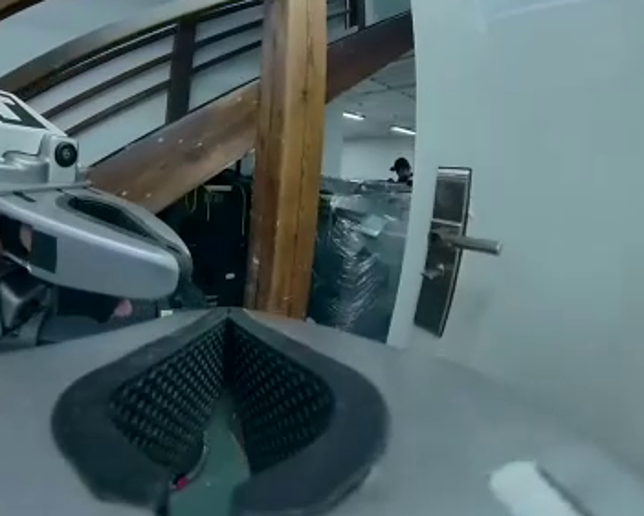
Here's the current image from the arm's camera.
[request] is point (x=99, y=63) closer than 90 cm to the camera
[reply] No
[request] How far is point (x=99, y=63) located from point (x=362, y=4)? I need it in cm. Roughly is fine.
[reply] ~289 cm
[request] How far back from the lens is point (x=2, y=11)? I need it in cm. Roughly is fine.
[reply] ~16 cm
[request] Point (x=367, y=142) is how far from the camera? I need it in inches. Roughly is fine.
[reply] ~144 in
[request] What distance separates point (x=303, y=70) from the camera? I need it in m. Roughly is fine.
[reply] ~0.69 m
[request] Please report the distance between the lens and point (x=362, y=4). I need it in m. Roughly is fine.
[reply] ~2.40 m
